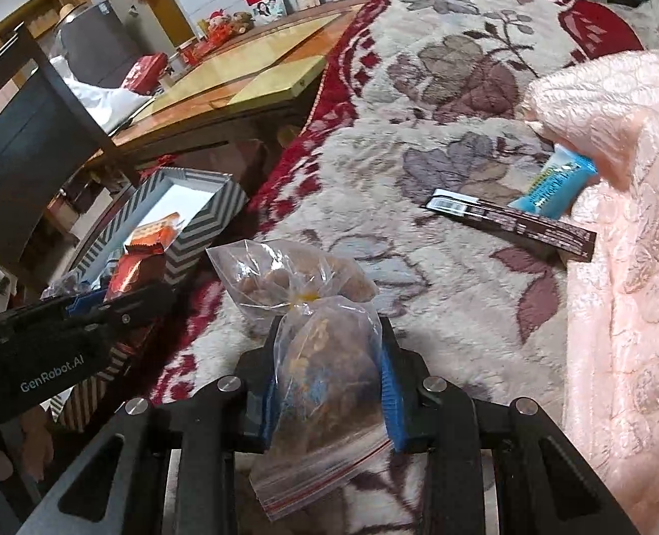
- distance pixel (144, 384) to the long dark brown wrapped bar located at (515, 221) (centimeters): 35.5
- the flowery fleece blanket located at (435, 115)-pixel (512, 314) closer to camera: pixel (512, 314)
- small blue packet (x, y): (553, 189)
